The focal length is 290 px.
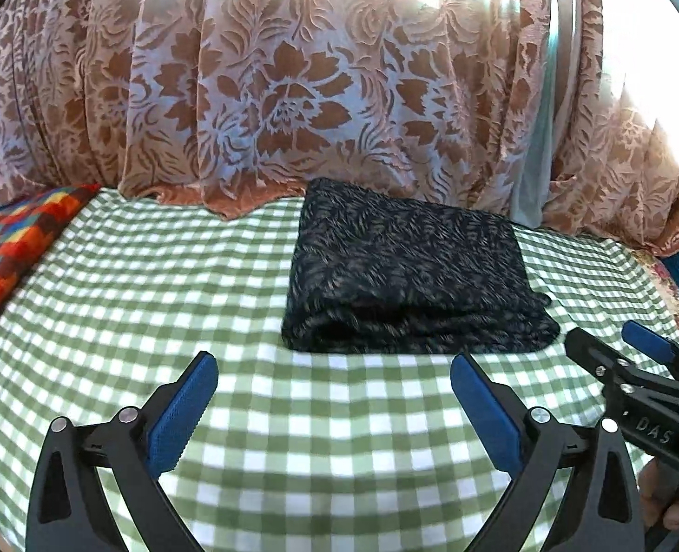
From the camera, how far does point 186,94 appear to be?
1.015 ft

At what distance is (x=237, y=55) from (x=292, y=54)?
0.287 ft

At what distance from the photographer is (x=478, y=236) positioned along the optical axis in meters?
0.323

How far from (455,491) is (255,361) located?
0.581ft

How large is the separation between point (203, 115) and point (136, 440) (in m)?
0.366

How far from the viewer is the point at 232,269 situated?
0.293m

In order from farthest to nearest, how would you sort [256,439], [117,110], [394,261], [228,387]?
[117,110], [394,261], [228,387], [256,439]

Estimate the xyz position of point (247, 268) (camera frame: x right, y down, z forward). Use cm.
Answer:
(-9.8, -0.8, 29.5)

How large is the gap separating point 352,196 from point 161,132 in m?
0.314

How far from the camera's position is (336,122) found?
377 mm

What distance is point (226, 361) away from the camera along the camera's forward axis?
0.681 feet

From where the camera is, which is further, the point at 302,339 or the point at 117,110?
the point at 117,110

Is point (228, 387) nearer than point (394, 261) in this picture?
Yes

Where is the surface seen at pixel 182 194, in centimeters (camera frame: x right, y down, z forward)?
(-25.9, -13.6, 41.2)

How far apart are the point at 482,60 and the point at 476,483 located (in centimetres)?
49.0

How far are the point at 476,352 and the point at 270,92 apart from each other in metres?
0.434

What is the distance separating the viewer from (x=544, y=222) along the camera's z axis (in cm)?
44.6

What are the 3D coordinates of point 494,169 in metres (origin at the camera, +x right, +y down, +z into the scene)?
(0.239, -0.164, 0.374)

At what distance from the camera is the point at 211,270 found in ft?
0.943

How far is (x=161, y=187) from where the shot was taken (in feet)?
1.340

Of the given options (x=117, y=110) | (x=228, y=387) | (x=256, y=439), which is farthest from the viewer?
(x=117, y=110)

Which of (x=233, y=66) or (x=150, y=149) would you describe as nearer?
(x=233, y=66)

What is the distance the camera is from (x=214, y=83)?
0.271 m
